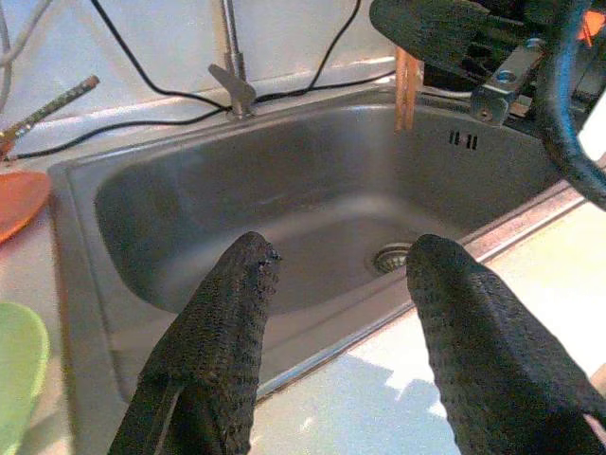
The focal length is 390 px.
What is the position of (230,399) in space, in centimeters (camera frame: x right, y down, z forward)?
(-1.3, 2.8, 6.3)

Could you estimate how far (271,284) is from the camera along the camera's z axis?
9.5cm

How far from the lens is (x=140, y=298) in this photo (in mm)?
235

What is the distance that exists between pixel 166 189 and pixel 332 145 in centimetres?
25.8

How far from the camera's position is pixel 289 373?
178mm

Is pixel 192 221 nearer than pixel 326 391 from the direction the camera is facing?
No

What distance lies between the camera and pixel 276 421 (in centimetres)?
15.9

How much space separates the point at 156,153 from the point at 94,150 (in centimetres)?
8.4

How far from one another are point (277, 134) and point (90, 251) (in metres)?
0.326

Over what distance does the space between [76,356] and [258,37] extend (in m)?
0.526

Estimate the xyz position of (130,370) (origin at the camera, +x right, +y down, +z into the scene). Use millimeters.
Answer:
(-86, 68, 185)

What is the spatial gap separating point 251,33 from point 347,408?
0.559 m

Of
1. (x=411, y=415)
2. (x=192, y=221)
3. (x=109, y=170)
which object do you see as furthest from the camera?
(x=192, y=221)

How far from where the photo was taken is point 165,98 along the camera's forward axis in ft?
1.758

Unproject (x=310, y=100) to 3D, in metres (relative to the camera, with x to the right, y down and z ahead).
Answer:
(0.006, -0.207, 0.617)

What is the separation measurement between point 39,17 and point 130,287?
0.365 m

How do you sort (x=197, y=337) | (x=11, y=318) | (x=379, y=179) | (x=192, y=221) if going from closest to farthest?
1. (x=197, y=337)
2. (x=11, y=318)
3. (x=192, y=221)
4. (x=379, y=179)

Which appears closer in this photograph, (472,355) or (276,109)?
(472,355)

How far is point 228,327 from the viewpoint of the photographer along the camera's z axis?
6.8 cm

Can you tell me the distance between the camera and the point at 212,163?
0.510m

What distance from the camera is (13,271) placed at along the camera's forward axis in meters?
0.273

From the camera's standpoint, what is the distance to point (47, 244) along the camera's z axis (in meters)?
0.301

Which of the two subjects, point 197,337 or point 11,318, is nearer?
point 197,337
